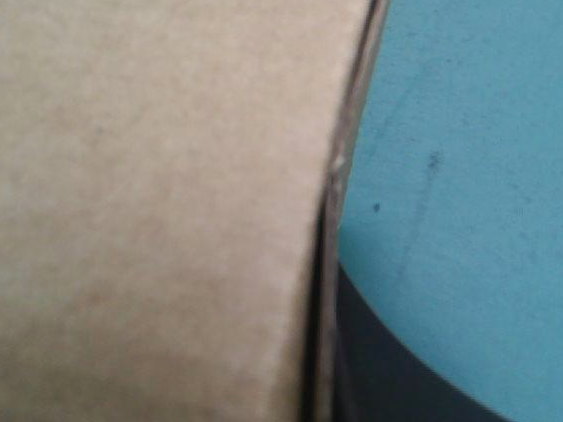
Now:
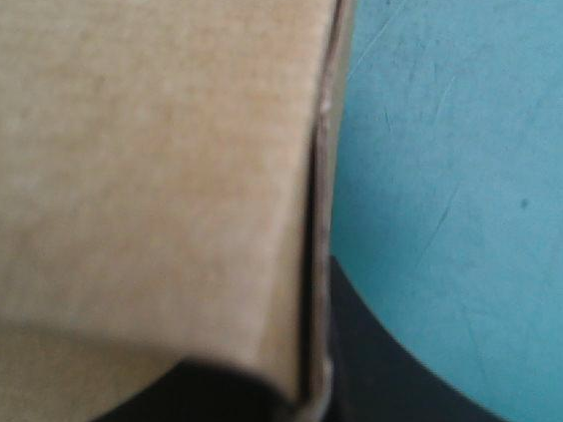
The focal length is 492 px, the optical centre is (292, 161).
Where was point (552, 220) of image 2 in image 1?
[403, 222]
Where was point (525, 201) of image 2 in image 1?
[378, 204]
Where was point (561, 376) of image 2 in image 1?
hidden
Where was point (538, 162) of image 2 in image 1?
[389, 170]
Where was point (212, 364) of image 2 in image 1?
on the gripper
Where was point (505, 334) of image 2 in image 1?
hidden
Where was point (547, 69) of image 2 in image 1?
[393, 94]
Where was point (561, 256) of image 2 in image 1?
[413, 256]
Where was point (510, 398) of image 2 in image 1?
hidden
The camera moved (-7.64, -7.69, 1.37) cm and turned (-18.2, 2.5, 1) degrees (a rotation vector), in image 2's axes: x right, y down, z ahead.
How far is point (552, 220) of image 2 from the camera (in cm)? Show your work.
Match in image 1: (403, 222)
Lens distortion: small
Without the rotation = (403, 222) rotated by (18.2, -2.5, -1) degrees = (381, 63)
Disparity in x = 381 - 552 = -171 px
Pixels from centre = 381 - 292 = 89 px
Depth = (focal length · move right - pixels from centre · move ahead) / disparity = (492 · (-7.64) - 89 · 1.37) / (-171) = (-3758.88 - 121.93) / (-171) = -3880.81 / (-171) = 22.7 cm
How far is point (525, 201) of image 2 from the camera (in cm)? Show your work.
Match in image 1: (378, 204)
Lens distortion: small
Without the rotation = (378, 204) rotated by (18.2, -2.5, -1) degrees = (357, 44)
Disparity in x = 357 - 525 = -168 px
Pixels from centre = 357 - 292 = 65 px
Depth = (focal length · move right - pixels from centre · move ahead) / disparity = (492 · (-7.64) - 65 · 1.37) / (-168) = (-3758.88 - 89.05) / (-168) = -3847.93 / (-168) = 22.9 cm
